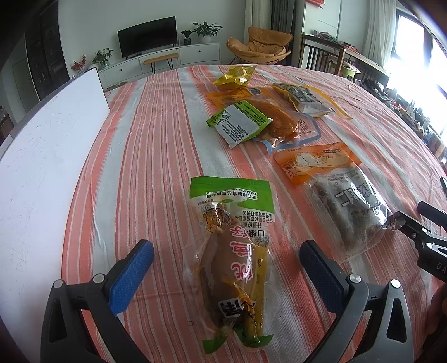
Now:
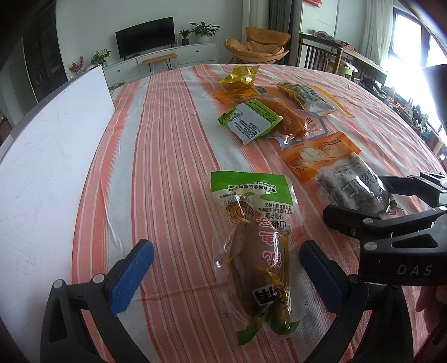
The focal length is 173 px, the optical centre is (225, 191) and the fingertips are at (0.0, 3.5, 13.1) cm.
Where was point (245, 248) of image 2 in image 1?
[216, 257]
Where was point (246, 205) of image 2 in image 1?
[222, 213]
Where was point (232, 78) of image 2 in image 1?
[226, 79]
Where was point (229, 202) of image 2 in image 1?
[206, 209]
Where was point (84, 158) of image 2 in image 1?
[76, 161]
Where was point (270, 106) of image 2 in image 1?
[261, 107]
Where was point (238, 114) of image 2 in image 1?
[226, 117]
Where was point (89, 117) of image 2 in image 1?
[82, 120]
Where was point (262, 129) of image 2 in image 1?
[250, 132]
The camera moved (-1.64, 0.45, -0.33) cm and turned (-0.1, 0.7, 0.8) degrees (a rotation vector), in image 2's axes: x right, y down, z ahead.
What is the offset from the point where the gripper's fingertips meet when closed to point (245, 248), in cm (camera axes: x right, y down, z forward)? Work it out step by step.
In image 1: (216, 257)
Lens distortion: small
Without the rotation = (216, 257) rotated by (0.1, -0.7, -0.8) degrees = (215, 257)
Parallax in x = 215 - 245 = -30 px
Pixels from centre = 215 - 225 = -10 px
Depth = (focal length × move right - pixels from centre × move ahead) / parallax = (173 × (-1.64) - (-10) × (-0.33)) / (-30) = (-283.72 - 3.3) / (-30) = -287.02 / (-30) = 9.6 cm
Right of the camera = (x - centre x) × depth / focal length = (245 - 225) × 9.6 / 173 = 1.1 cm
Down from the camera = (y - centre y) × depth / focal length = (248 - 191) × 9.6 / 173 = 3.2 cm
Offset = (right, down, depth) - fingertips = (1.1, 3.2, 9.6) - (0.0, 3.5, 13.1) = (1.1, -0.3, -3.5) cm
Would the fingertips close on that exact spot? maybe
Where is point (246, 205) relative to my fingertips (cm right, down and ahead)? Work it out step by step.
In image 1: (222, 213)
Lens distortion: small
Without the rotation = (222, 213) rotated by (0.1, -0.7, -0.8) degrees = (220, 213)
Parallax in x = 220 - 246 = -26 px
Pixels from centre = 220 - 225 = -5 px
Depth = (focal length × move right - pixels from centre × move ahead) / parallax = (173 × (-1.64) - (-5) × (-0.33)) / (-26) = (-283.72 - 1.65) / (-26) = -285.37 / (-26) = 11.0 cm
Right of the camera = (x - centre x) × depth / focal length = (246 - 225) × 11.0 / 173 = 1.3 cm
Down from the camera = (y - centre y) × depth / focal length = (205 - 191) × 11.0 / 173 = 0.9 cm
Offset = (right, down, depth) - fingertips = (1.3, 0.9, 11.0) - (0.0, 3.5, 13.1) = (1.3, -2.6, -2.1) cm
Would the fingertips close on that exact spot? no
